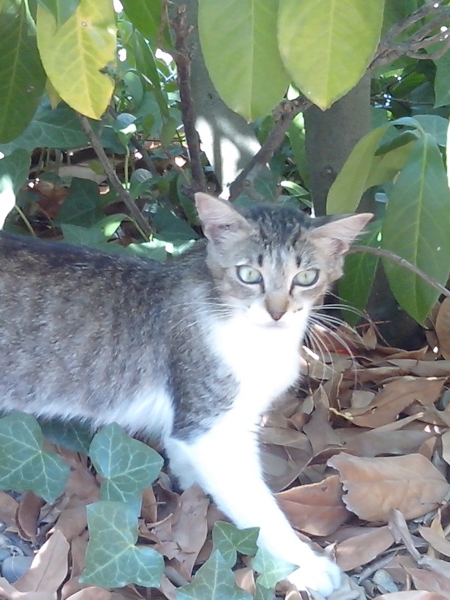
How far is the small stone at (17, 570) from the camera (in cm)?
89.1
